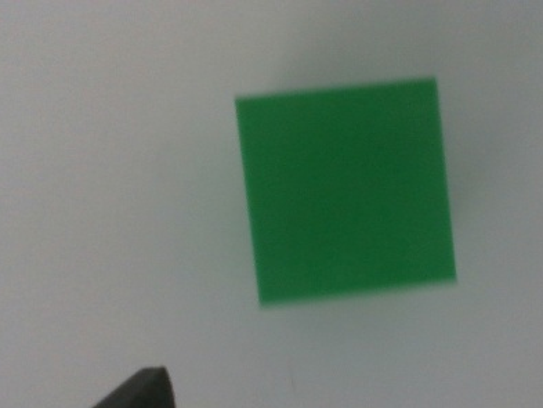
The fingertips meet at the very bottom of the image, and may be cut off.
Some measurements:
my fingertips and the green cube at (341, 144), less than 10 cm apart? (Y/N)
Y
